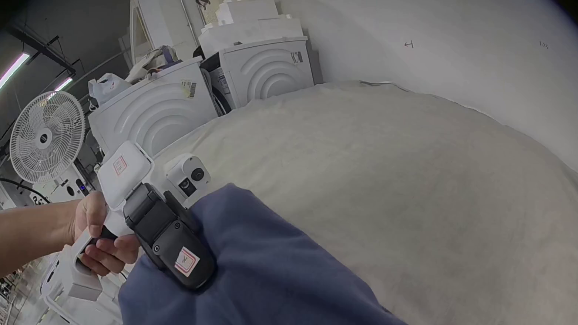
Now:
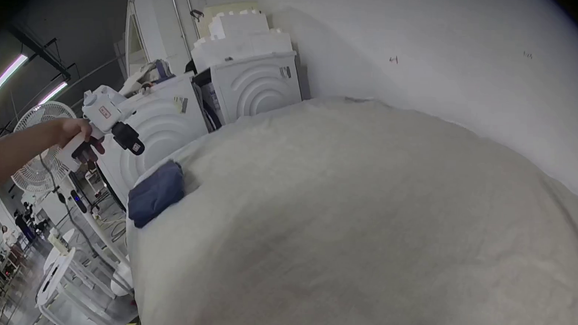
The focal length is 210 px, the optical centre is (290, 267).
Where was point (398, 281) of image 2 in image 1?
[445, 262]
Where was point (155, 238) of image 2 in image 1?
hidden
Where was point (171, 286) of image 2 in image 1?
hidden
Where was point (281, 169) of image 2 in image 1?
[299, 144]
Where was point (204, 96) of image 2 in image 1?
[213, 81]
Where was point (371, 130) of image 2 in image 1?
[392, 110]
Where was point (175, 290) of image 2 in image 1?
hidden
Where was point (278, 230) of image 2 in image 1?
[300, 203]
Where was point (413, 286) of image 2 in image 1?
[461, 268]
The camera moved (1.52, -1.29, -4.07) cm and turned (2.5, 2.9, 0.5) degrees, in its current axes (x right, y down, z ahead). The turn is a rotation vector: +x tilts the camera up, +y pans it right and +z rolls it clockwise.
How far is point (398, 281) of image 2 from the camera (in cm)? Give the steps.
Same point in image 1: (445, 262)
Lens distortion: too large to triangulate
Estimated depth: about 19.5 cm
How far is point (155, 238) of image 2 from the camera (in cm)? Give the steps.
Same point in image 1: hidden, so can't triangulate
Estimated depth: about 33.3 cm
